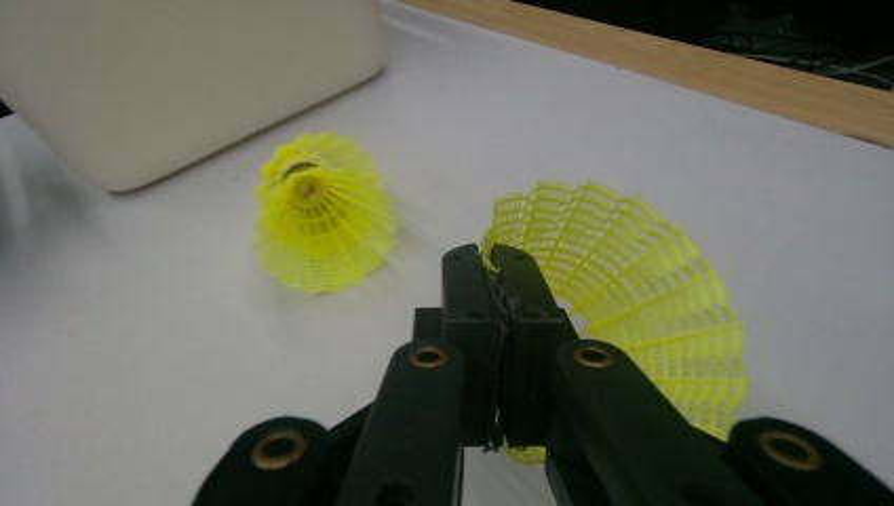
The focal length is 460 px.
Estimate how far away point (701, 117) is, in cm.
28.2
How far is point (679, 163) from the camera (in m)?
0.256
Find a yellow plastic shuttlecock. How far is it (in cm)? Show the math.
Location: (327, 222)
Endpoints: (325, 133), (325, 289)
Size in the image = 289 − 133 = 156 px
Actual size ≈ 7.9 cm
Depth = focal length × actual size ÷ size in the image = 460 × 7.9 ÷ 156 = 23.3 cm
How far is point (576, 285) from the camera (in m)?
0.176
